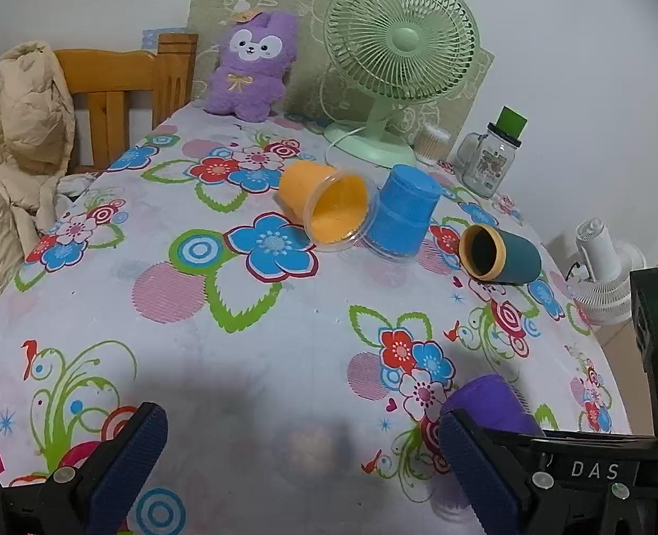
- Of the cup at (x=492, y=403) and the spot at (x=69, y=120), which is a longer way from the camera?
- That's the spot at (x=69, y=120).
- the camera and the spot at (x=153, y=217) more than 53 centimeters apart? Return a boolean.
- false
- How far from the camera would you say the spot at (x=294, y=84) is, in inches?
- It's 23.0 inches away.
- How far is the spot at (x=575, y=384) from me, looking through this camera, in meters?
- The camera is 0.285 meters from the spot at (x=575, y=384).
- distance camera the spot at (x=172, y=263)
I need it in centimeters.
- That's 24.1 centimeters.
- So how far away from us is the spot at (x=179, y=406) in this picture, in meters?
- The depth is 0.162 meters.
